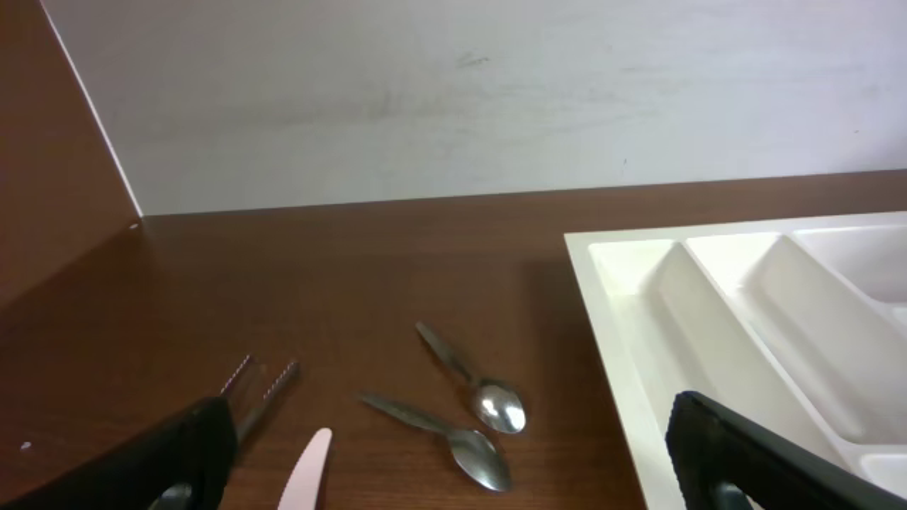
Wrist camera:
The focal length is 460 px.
Query: Across and up/down, how far is the large metal spoon @ (479, 461) from where the TCP is pointing, in cm?
Result: 1.5 centimetres to the right, 15.3 centimetres down
Query: What is the forward (approach-axis) distance from the jaw tips to the large metal spoon @ (479, 461), in cm?
Result: 11.7 centimetres
